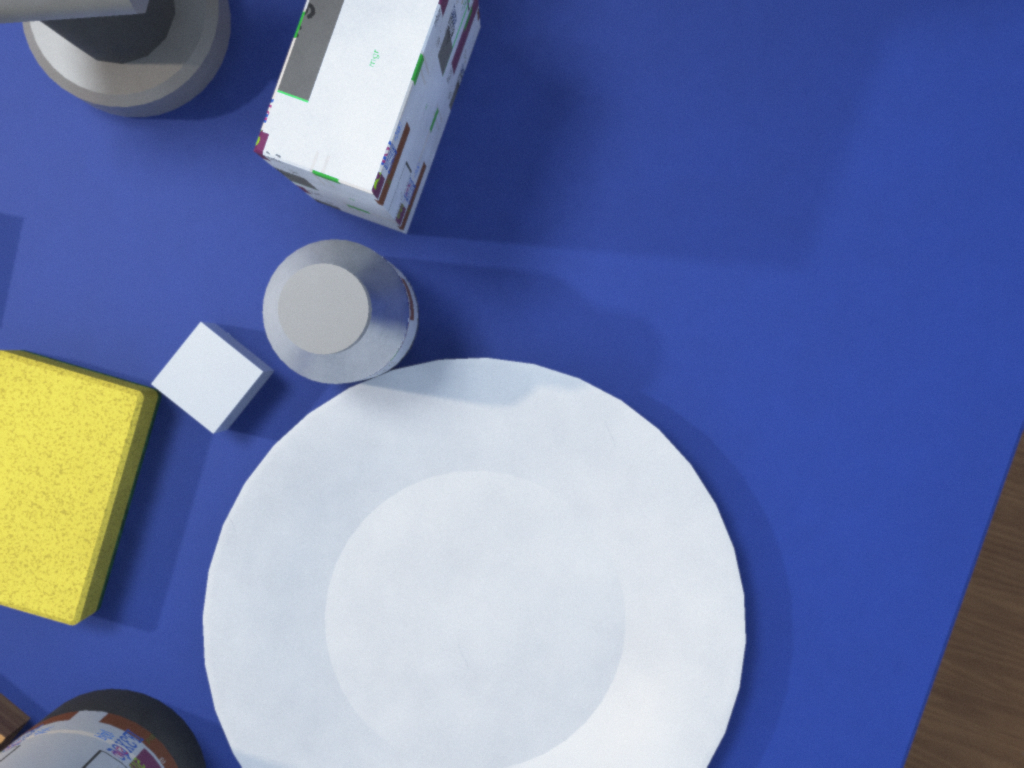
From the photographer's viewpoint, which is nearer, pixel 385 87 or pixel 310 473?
pixel 385 87

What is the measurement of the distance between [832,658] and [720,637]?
0.177 feet

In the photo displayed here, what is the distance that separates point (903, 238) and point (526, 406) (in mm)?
168

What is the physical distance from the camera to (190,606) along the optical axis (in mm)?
646

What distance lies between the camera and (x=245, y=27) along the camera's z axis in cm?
64.1

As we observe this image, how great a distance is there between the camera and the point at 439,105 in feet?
1.93

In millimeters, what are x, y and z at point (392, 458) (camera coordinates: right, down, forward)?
(-48, 30, 636)

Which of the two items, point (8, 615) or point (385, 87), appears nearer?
point (385, 87)

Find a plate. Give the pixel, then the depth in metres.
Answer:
(474,584), 0.642 metres

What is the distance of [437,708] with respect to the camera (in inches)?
25.32

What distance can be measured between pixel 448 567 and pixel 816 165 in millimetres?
220

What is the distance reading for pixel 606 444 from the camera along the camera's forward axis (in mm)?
629

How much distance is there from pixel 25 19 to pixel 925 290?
36.0 centimetres

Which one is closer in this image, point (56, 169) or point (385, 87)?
point (385, 87)

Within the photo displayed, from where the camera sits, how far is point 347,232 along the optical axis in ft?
2.11

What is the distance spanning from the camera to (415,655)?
0.64m

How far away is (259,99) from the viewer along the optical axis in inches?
25.27

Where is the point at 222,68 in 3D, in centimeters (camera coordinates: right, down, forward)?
(-11.7, -12.7, 64.2)
